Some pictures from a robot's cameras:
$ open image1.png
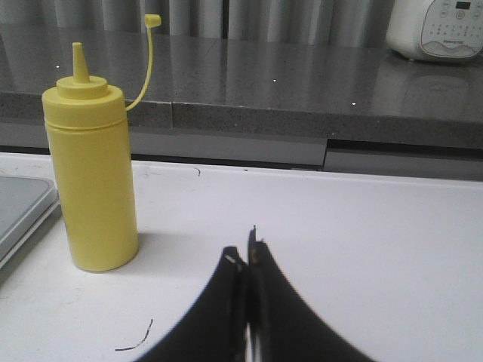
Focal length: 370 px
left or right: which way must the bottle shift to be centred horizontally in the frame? right
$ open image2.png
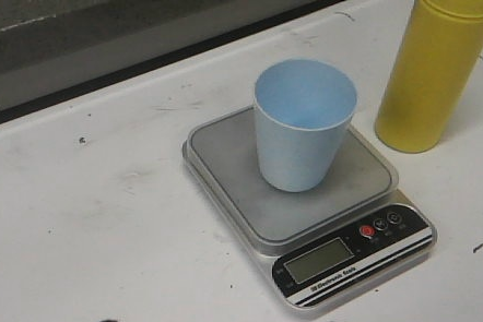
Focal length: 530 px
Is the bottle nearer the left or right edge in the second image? right
